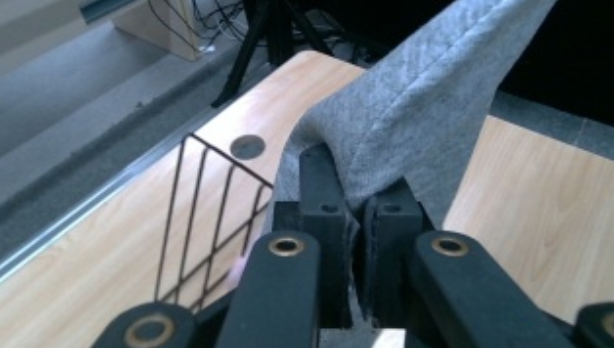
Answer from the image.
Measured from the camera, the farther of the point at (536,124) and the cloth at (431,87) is the point at (536,124).
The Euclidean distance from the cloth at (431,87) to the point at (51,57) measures 2.13 meters.
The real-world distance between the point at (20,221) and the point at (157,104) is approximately 0.60 meters.
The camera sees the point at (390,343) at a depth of 0.41 meters.
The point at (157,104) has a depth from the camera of 1.58 meters.
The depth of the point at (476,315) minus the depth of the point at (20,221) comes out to -1.19 meters.
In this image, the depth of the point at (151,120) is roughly 1.53 meters.
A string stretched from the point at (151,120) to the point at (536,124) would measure 1.35 meters.
